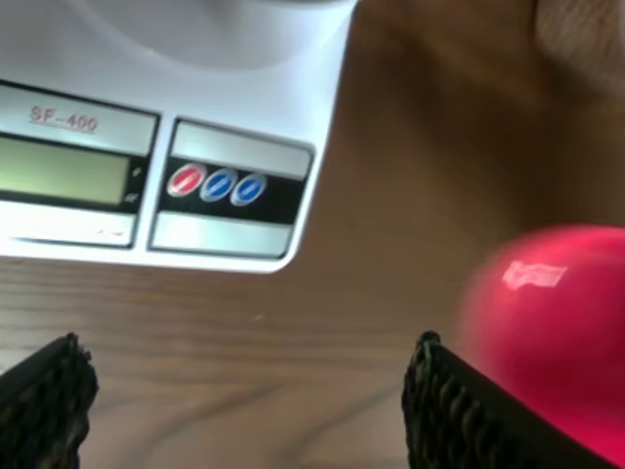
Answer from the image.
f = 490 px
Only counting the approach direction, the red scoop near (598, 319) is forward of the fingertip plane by 0.03 m.
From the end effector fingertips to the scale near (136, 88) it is 0.12 m.
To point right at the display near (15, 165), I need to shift 0.08 m left and 0.01 m up.
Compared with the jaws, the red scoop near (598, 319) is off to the right.
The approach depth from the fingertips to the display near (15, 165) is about 0.09 m.
